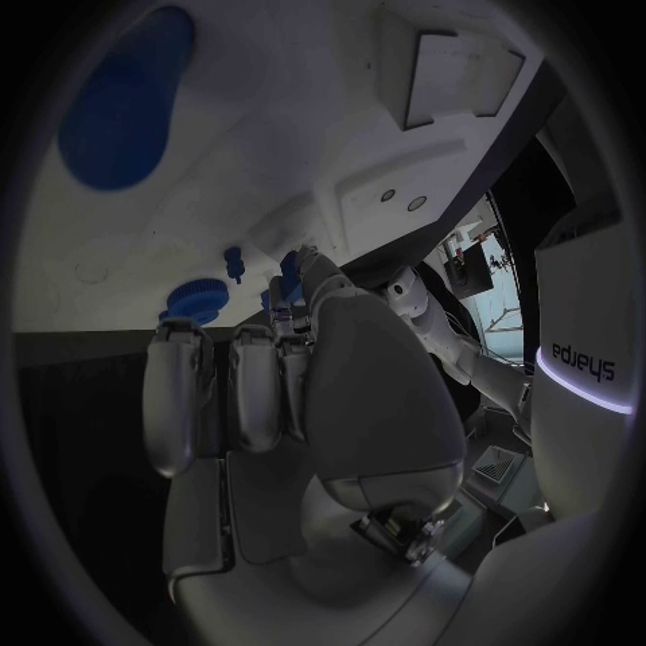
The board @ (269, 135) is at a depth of six centimetres.
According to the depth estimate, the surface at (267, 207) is ten centimetres from the camera.
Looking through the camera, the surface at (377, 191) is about twelve centimetres away.
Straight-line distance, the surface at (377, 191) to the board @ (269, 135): nine centimetres.
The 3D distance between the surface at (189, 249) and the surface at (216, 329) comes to twenty-five centimetres.
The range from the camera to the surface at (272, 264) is eighteen centimetres.
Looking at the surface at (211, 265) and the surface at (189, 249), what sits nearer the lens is the surface at (189, 249).
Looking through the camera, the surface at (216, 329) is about thirty-two centimetres away.
